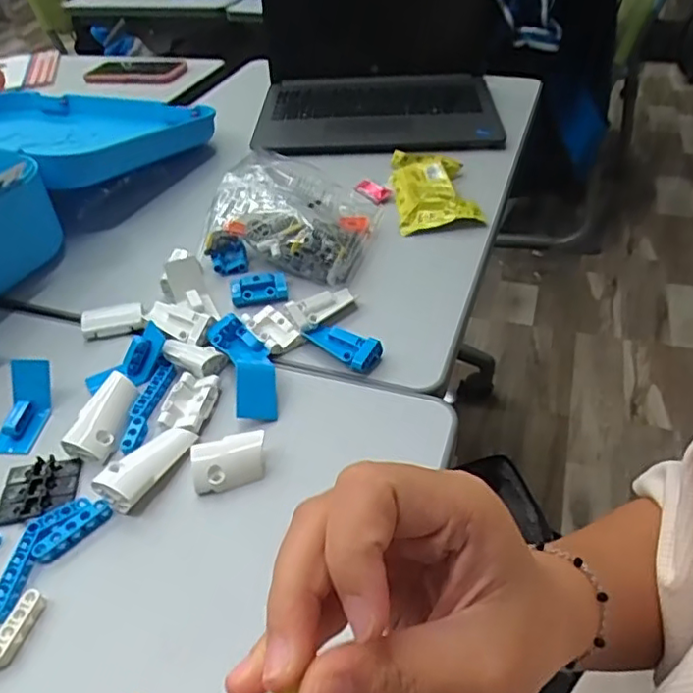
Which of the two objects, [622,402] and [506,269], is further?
[506,269]

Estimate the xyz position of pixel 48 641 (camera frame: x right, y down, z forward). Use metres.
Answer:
(-0.163, 0.161, 0.334)

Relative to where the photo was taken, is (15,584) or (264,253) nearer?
(15,584)

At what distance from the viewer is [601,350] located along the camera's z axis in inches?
53.17

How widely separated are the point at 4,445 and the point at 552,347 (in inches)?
46.33

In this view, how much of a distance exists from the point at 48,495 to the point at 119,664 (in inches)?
4.99

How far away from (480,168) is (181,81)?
53.9 cm

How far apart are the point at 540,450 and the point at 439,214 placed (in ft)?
2.371

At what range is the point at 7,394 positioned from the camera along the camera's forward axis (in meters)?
0.459

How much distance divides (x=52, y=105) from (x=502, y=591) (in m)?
0.925

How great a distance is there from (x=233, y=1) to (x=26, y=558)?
1.153 metres

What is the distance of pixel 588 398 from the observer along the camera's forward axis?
4.185ft

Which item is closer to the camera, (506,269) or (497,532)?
(497,532)

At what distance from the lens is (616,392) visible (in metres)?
1.268

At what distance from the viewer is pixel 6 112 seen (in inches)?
33.14

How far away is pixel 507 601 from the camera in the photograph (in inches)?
7.05

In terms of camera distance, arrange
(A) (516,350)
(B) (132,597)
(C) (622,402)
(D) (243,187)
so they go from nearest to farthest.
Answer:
(B) (132,597) < (D) (243,187) < (C) (622,402) < (A) (516,350)

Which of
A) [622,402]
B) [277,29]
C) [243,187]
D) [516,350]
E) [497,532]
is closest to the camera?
[497,532]

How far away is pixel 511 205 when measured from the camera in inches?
65.88

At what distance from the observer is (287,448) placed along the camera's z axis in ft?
1.411

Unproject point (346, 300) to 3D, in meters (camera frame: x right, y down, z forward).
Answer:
(0.000, -0.041, 0.546)

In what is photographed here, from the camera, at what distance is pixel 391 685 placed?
16.0 cm

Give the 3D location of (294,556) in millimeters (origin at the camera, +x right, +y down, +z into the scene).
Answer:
(-14, 58, 169)
